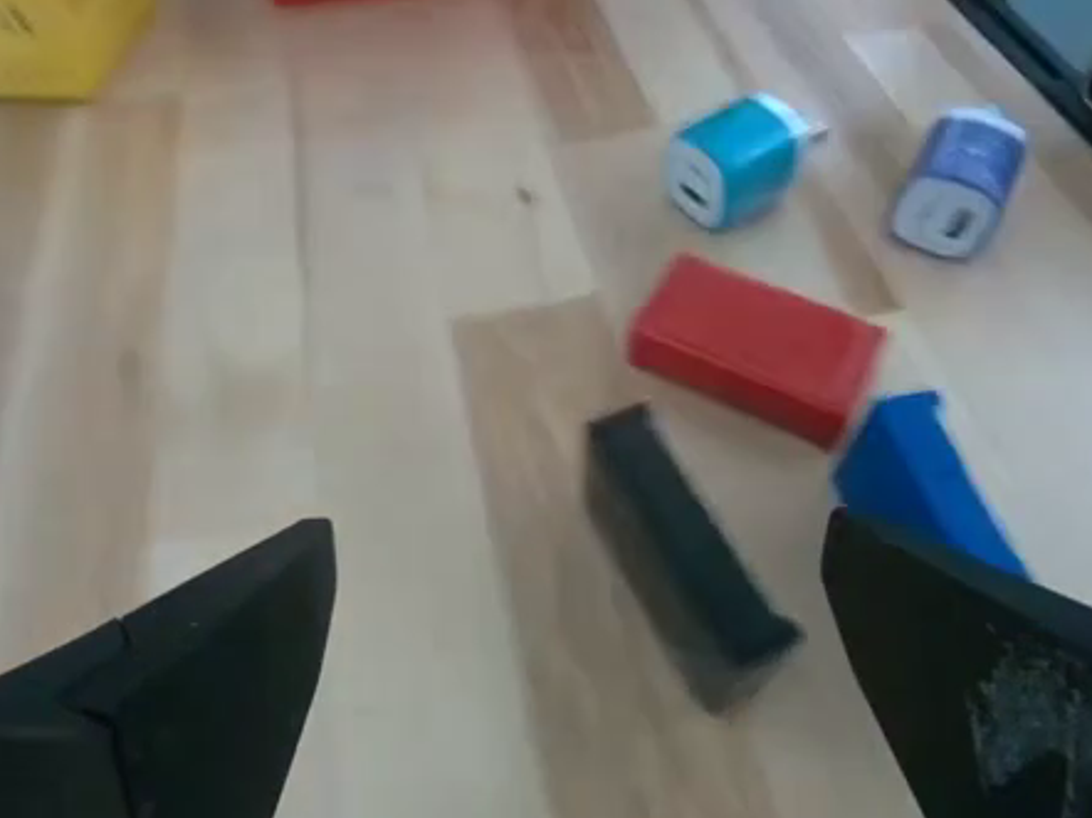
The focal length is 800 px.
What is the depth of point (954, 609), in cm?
8.0
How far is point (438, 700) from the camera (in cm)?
17.9
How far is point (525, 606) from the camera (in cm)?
19.1
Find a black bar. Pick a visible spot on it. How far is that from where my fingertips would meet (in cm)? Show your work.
Where the fingertips would meet: pixel (590, 543), depth ≈ 11.0 cm
Black bar: pixel (693, 557), depth ≈ 15.9 cm
Forward = object depth - fingertip depth = 15.9 - 11.0 = 4.9 cm
Right of the fingertips ≈ 2.5 cm
Down from the fingertips ≈ 1.2 cm
Straight-line distance = √(forward² + right² + down²) = √(4.9² + 2.5² + 1.2²) = 5.6 cm
